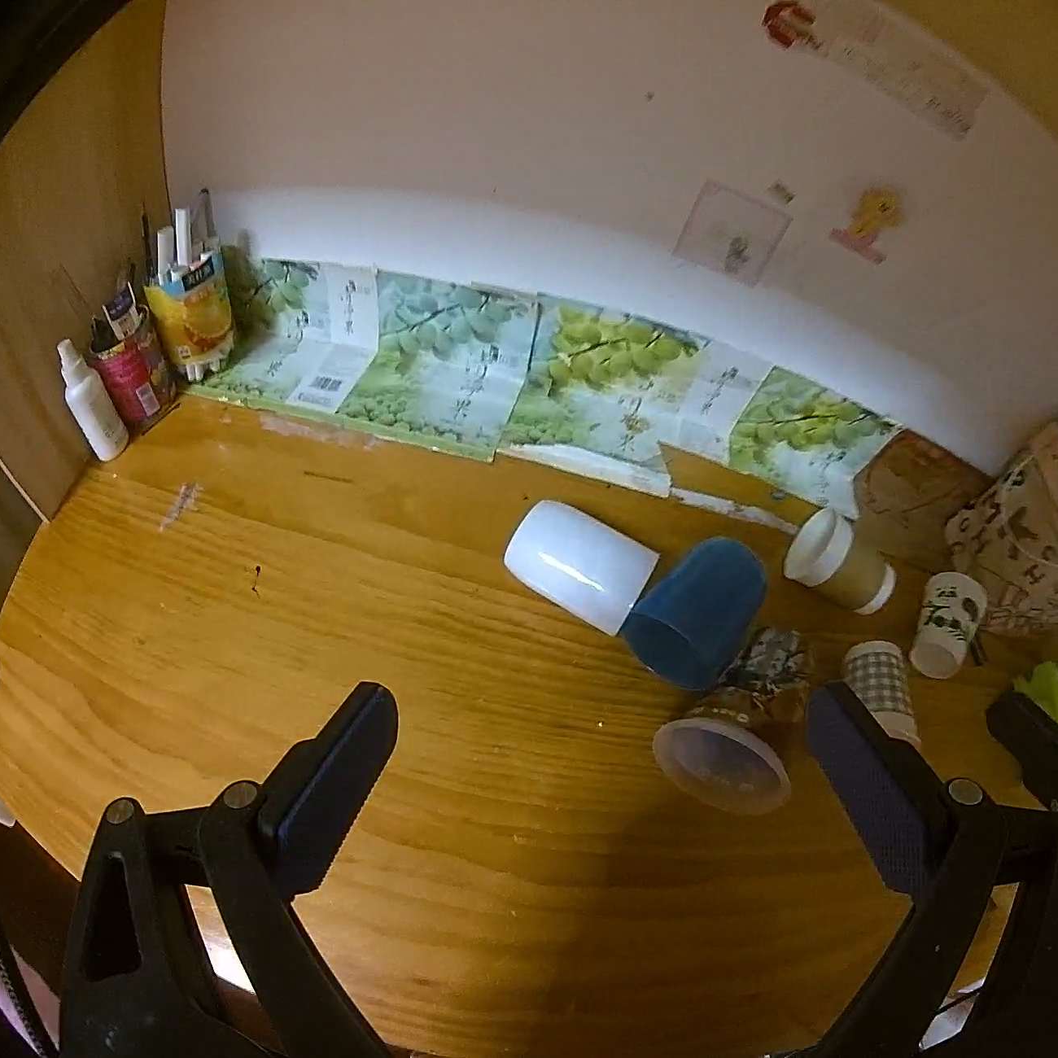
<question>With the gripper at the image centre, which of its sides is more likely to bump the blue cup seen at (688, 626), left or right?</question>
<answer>right</answer>
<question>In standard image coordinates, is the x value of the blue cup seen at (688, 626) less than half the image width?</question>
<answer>no</answer>
